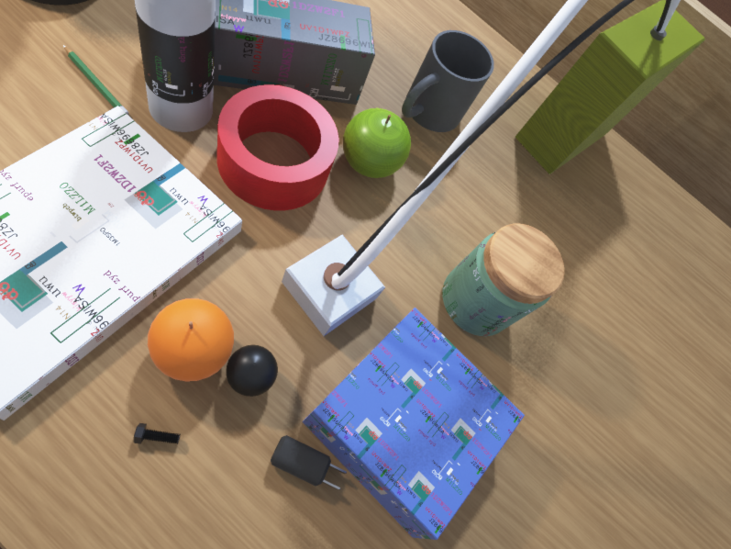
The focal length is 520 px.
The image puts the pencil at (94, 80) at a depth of 49.2cm.
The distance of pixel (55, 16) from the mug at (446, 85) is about 39.6cm.
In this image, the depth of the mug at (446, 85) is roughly 53.7cm.
